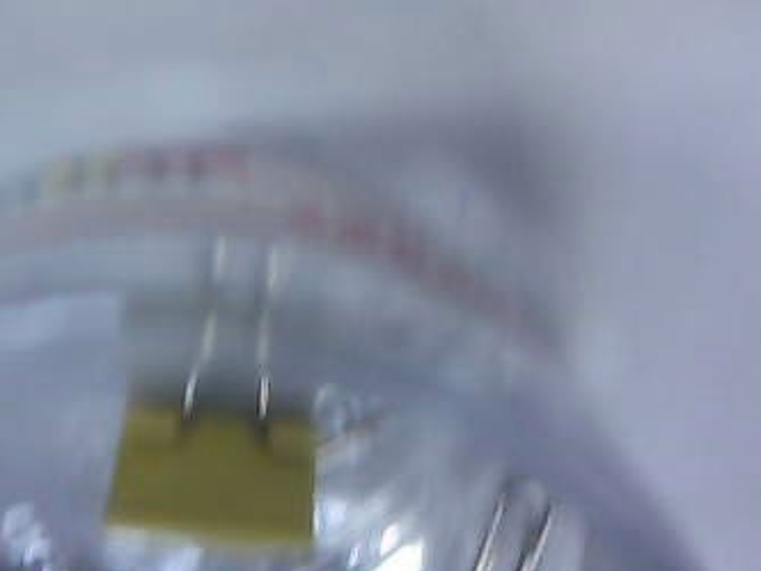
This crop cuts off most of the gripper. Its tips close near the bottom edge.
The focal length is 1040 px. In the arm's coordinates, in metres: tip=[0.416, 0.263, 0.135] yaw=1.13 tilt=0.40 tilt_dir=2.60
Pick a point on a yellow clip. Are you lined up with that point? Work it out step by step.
Yellow clip: at (216, 478)
Going straight down, the gripper lands at: (190, 402)
Gap right in the picture: about 0.004 m
Gap up in the picture: about -0.007 m
Picture right, in the arm's axes = (cos(yaw), sin(yaw)) = (cos(1.13), sin(1.13)) = (0.427, 0.904)
Picture up, in the arm's axes = (-sin(yaw), cos(yaw)) = (-0.904, 0.427)
Move = gap right * picture right + gap up * picture up = 0.004 * (0.427, 0.904) + (-0.007) * (-0.904, 0.427) = (0.008, 0.001) m
New position = tip + move = (0.416, 0.263) + (0.008, 0.001) = (0.424, 0.264) m
Distance to move = sqrt(0.008^2 + 0.001^2) = 0.008 m
Lined up (within 0.02 m)? 0.008 < 0.02, so yes
